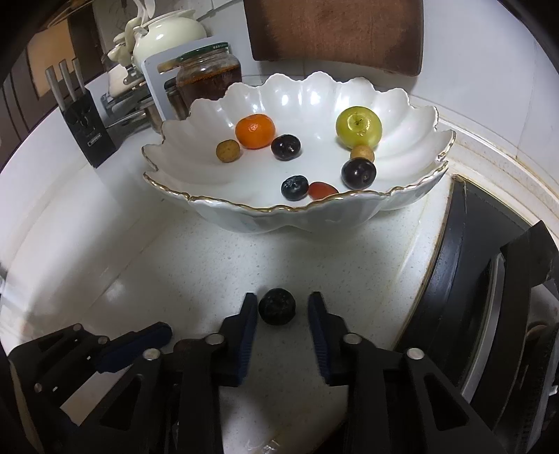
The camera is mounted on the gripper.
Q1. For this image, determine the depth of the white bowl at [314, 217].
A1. 9.5 centimetres

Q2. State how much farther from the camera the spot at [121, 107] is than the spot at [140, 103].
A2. 12.4 centimetres

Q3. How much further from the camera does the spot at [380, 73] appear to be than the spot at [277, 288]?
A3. 7.4 centimetres

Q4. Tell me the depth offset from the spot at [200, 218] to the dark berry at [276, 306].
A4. -6.9 centimetres

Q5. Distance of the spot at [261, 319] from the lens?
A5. 12.6 centimetres

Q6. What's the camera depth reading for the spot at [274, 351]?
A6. 11.3 centimetres

